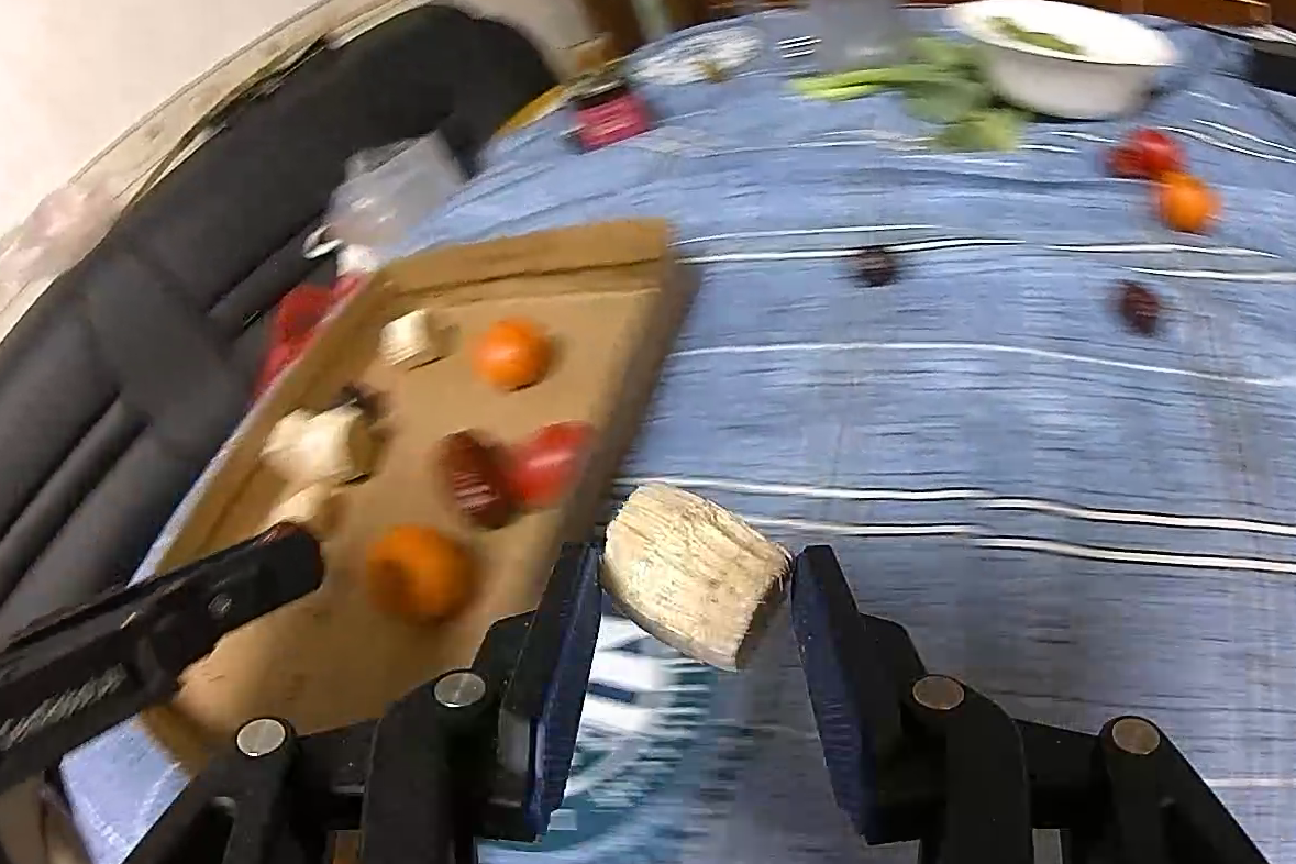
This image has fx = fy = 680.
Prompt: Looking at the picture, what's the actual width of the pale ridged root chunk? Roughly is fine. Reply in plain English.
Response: Looks like 3 cm.

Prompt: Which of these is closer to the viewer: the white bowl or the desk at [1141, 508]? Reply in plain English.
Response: Going with the desk.

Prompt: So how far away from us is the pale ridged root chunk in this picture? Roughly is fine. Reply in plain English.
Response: About 11 cm.

